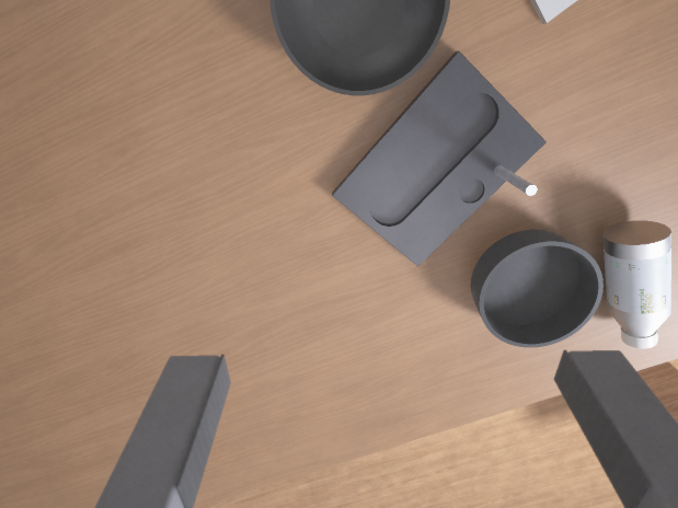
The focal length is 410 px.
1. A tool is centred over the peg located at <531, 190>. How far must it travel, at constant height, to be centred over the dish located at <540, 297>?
approx. 12.6 cm
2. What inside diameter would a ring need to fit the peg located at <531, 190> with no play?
approx. 0.8 cm
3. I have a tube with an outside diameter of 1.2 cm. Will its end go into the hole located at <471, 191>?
yes
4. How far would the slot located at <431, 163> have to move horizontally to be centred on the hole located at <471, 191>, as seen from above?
approx. 4.6 cm
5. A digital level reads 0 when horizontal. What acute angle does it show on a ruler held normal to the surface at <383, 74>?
approx. 43°
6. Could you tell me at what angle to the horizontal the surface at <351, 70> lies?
approx. 38°
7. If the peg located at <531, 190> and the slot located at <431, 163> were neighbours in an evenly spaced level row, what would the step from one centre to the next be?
approx. 6.1 cm
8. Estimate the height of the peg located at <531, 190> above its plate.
approx. 7.0 cm
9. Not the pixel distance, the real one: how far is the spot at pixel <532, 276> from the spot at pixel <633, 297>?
approx. 8.6 cm
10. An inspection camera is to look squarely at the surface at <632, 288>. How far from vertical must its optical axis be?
approx. 40°
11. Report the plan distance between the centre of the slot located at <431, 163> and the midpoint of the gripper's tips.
approx. 6.6 cm
